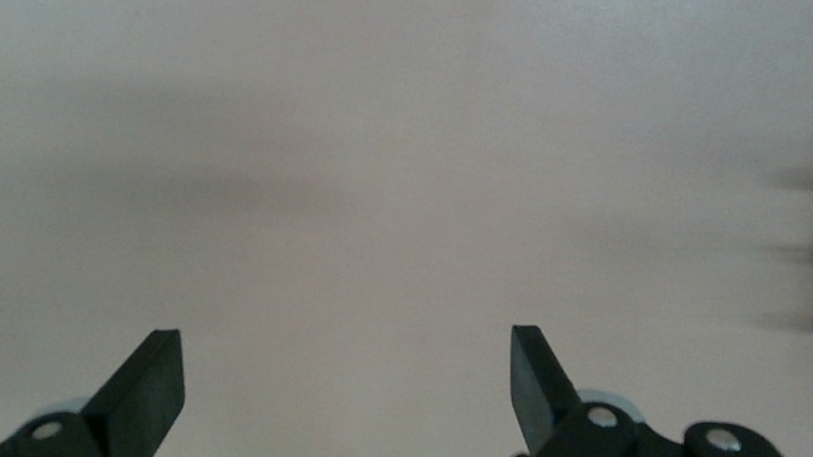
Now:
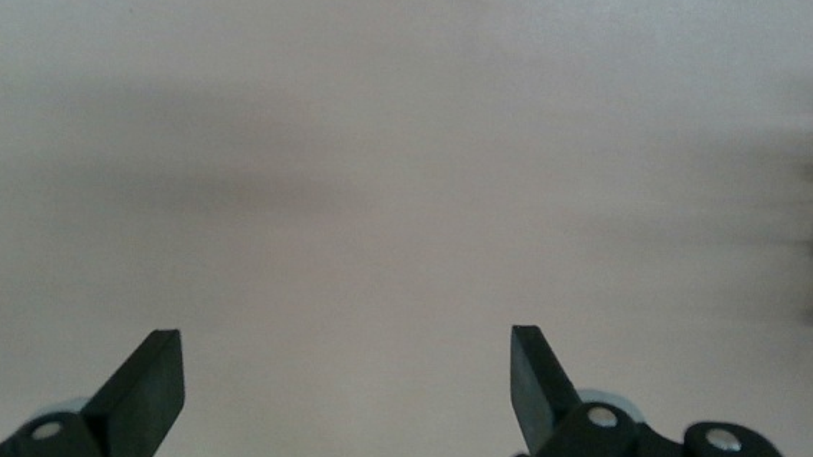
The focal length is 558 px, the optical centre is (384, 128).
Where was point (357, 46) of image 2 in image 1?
[361, 50]
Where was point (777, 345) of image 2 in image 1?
[777, 351]
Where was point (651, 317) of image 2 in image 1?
[651, 322]
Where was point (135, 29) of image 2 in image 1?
[140, 31]
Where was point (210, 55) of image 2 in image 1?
[214, 57]
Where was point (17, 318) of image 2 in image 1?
[19, 318]
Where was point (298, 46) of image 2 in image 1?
[302, 49]
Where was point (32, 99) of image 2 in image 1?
[36, 100]
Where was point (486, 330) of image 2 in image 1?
[487, 333]
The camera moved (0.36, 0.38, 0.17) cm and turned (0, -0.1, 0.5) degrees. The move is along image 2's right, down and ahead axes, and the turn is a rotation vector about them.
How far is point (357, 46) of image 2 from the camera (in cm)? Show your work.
Match in image 1: (361, 50)
Lens distortion: small
With the camera's turn undone = (361, 50) rotated by (0, 0.1, -0.5) degrees = (361, 50)
Disparity in x = 361 - 357 = 4 px, too small to triangulate
Depth ~ 51.5 cm
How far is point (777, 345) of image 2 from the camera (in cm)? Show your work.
Match in image 1: (777, 351)
Lens distortion: small
With the camera's turn undone = (777, 351) rotated by (0, 0.1, -0.5) degrees = (780, 348)
Disparity in x = 780 - 777 = 3 px, too small to triangulate
Depth ~ 56.9 cm
